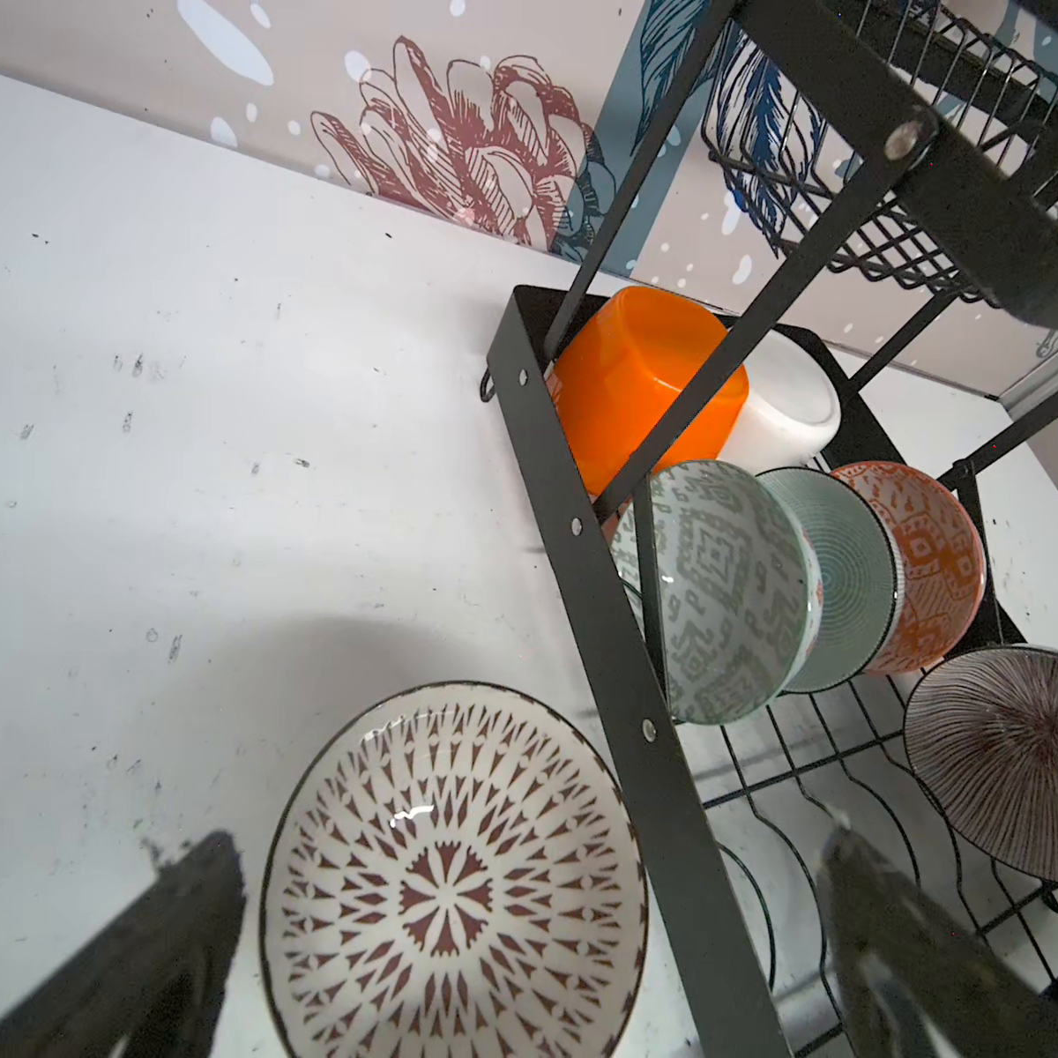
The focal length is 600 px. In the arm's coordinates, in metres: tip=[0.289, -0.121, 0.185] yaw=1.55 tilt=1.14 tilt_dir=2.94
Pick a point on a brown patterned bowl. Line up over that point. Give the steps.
Brown patterned bowl: at (457, 883)
Where the gripper would land: (368, 932)
Gap right in the image ≈ 0.030 m
Gap up in the image ≈ 0.015 m
Image right, in the arm's axes = (cos(yaw), sin(yaw)) = (cos(1.55), sin(1.55)) = (0.021, 1.000)
Image up, in the arm's axes = (-sin(yaw), cos(yaw)) = (-1.000, 0.021)
Move = gap right × image right + gap up × image up = 0.030 × (0.021, 1.000) + 0.015 × (-1.000, 0.021) = (-0.014, 0.030) m
Target = tip + move = (0.289, -0.121) + (-0.014, 0.030) = (0.275, -0.091) m
Distance to move = √((-0.014)² + 0.030²) = 0.033 m
Lined up to begin with (within 0.02 m)? 0.033 ≥ 0.02, so no
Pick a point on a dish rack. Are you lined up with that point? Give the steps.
Dish rack: at (986, 204)
Where the gripper would land: (368, 932)
Gap right in the image ≈ 0.092 m
Gap up in the image ≈ 0.126 m
Image right, in the arm's axes = (cos(yaw), sin(yaw)) = (cos(1.55), sin(1.55)) = (0.021, 1.000)
Image up, in the arm's axes = (-sin(yaw), cos(yaw)) = (-1.000, 0.021)
Move = gap right × image right + gap up × image up = 0.092 × (0.021, 1.000) + 0.126 × (-1.000, 0.021) = (-0.124, 0.095) m
Target = tip + move = (0.289, -0.121) + (-0.124, 0.095) = (0.165, -0.026) m
Distance to move = √((-0.124)² + 0.095²) = 0.156 m
Lined up (within 0.02 m)? 0.156 ≥ 0.02, so no
